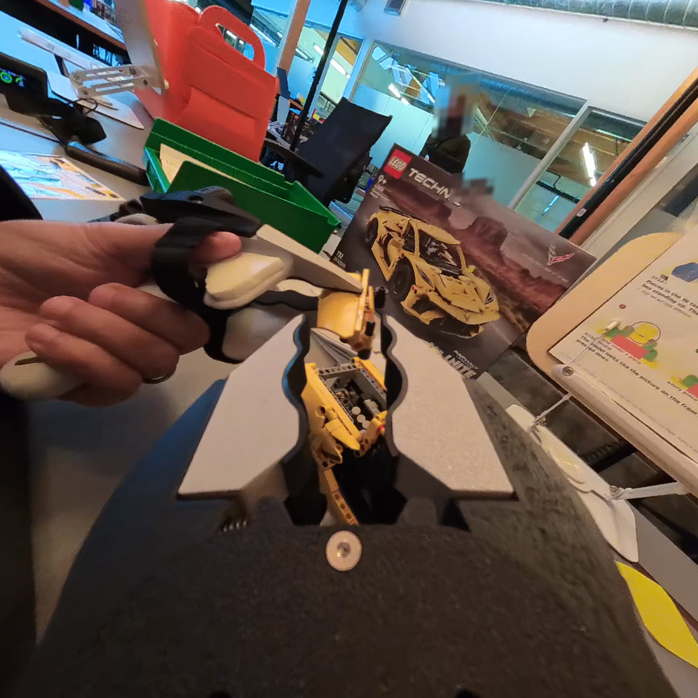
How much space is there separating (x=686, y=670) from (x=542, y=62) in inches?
190.09

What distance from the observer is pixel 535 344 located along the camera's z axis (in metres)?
0.418

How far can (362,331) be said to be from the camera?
5.80 inches

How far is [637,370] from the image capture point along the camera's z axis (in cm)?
35.6

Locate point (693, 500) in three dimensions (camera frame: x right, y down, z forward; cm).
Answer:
(280.4, 123.4, 238.2)

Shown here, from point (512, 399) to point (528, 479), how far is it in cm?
60.3

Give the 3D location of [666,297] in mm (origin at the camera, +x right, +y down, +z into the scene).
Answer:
(394, -64, 363)

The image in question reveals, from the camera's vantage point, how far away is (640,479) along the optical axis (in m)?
2.163

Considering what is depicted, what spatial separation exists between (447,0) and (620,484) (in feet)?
18.818

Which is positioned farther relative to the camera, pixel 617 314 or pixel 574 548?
pixel 617 314

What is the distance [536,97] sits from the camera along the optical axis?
347.7cm

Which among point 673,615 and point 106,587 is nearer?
point 106,587

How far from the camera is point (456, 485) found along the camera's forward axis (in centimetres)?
6.3

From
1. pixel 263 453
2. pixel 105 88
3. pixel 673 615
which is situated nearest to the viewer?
pixel 263 453

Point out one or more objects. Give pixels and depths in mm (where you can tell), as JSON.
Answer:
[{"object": "lego set box", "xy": [464, 260], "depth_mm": 488}, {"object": "instruction board", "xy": [623, 340], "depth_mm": 371}, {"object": "red bag", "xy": [211, 87], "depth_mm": 770}, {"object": "half-built yellow car model", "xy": [345, 408]}, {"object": "green bin", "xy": [245, 196], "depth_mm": 452}]

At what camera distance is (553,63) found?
3.122 metres

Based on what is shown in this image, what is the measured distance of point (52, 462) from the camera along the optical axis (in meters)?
0.167

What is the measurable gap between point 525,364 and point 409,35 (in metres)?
4.871
